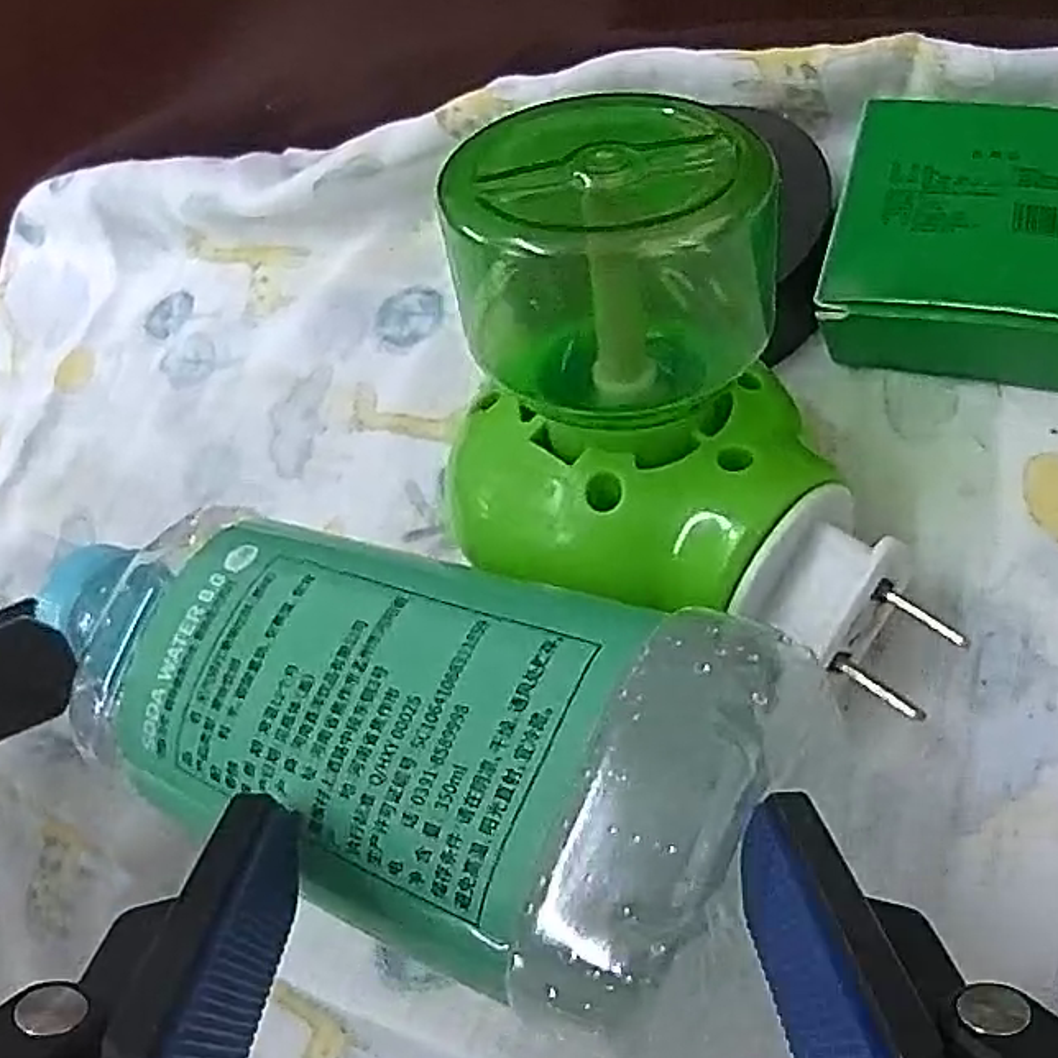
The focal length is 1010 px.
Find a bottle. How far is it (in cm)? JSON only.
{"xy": [523, 776], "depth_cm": 10.5}
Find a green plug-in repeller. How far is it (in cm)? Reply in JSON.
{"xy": [631, 457], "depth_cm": 14.1}
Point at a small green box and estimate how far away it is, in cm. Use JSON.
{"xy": [988, 227], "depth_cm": 16.2}
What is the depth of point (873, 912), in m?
0.09
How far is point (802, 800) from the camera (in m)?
0.11
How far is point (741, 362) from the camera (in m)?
0.13
